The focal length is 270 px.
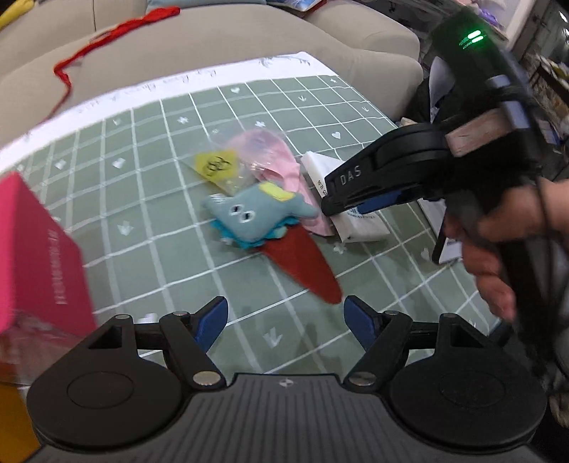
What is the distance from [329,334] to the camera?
0.680 ft

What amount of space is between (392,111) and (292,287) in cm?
77.2

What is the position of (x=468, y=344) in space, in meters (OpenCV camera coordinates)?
(0.063, 0.037, 0.070)

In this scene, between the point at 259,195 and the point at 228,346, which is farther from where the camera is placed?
the point at 259,195

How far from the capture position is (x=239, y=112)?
1.088 ft

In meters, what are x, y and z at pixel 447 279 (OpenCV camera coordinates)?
(0.178, 0.046, 0.250)

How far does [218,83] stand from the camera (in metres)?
0.368

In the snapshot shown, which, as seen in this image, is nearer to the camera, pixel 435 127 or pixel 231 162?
pixel 435 127

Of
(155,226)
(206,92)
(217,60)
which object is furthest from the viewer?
(217,60)

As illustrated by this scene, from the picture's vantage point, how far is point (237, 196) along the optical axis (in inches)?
8.54

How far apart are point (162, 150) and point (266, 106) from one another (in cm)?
15.9

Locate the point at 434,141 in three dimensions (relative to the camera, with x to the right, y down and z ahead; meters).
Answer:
(0.070, -0.045, 0.105)

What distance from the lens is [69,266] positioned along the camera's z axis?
0.166m

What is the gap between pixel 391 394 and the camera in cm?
5.0

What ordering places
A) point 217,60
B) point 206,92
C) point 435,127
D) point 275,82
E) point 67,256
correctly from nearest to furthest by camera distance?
point 435,127
point 67,256
point 206,92
point 275,82
point 217,60

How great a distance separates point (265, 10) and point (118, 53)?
522 millimetres

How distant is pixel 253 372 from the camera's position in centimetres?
18.4

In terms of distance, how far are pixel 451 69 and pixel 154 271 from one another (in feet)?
0.825

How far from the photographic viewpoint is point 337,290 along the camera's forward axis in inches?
8.78

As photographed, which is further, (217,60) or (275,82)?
(217,60)

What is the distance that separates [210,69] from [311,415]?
499 millimetres

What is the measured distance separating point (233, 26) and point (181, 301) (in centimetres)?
67.4

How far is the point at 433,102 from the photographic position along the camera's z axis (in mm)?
679
